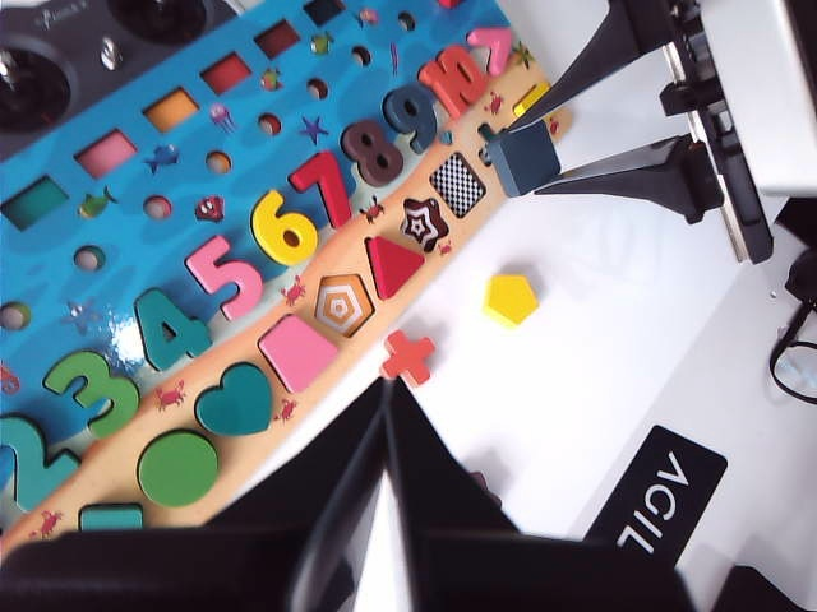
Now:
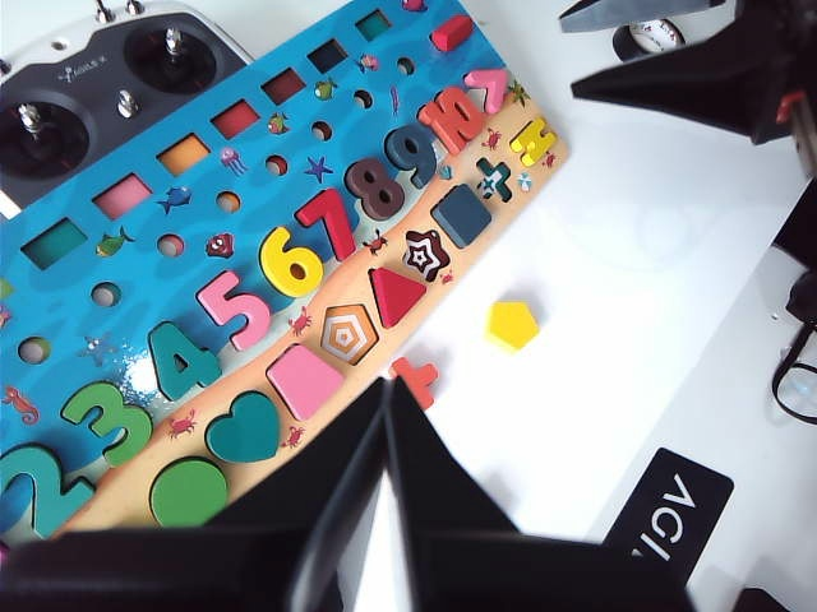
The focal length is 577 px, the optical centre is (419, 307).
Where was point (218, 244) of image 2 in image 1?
[208, 207]
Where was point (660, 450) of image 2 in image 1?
[655, 428]
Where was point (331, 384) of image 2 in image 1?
[325, 356]
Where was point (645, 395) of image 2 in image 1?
[643, 372]
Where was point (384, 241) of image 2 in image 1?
[381, 209]
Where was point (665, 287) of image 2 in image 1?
[667, 263]
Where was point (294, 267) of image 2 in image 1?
[287, 233]
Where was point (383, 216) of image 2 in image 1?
[381, 182]
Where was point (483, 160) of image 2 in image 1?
[485, 125]
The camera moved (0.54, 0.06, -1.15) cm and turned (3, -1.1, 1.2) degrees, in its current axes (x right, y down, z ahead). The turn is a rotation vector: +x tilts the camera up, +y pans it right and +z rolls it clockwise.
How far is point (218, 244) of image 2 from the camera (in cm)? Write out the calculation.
Match in image 1: (208, 207)
Lens distortion: small
Corrected for the turn = (208, 207) rotated by (-3, 1.1, -1.2) degrees = (220, 243)
Disparity in x = 220 - 218 = 2 px, too small to triangulate
Depth by eye ≈ 30.7 cm
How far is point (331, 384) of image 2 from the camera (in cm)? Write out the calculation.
Match in image 1: (325, 356)
Lens distortion: small
Corrected for the turn = (325, 356) rotated by (-3, 1.1, -1.2) degrees = (337, 388)
Disparity in x = 337 - 331 = 6 px, too small to triangulate
Depth by eye ≈ 31.8 cm
